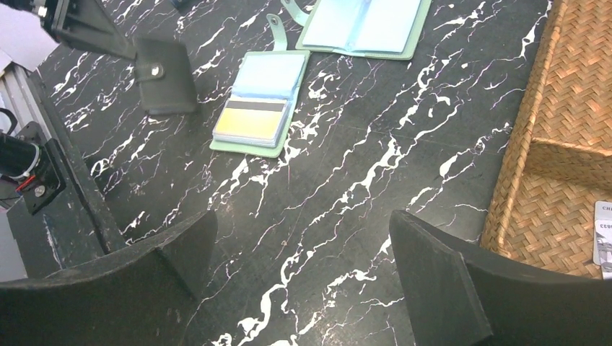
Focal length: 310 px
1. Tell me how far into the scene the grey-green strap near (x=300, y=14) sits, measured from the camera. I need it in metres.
0.451 m
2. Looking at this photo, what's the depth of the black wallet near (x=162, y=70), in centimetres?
42.1 cm
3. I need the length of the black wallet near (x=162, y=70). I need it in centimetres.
10.3 cm
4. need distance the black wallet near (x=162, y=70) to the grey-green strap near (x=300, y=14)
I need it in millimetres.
209 mm
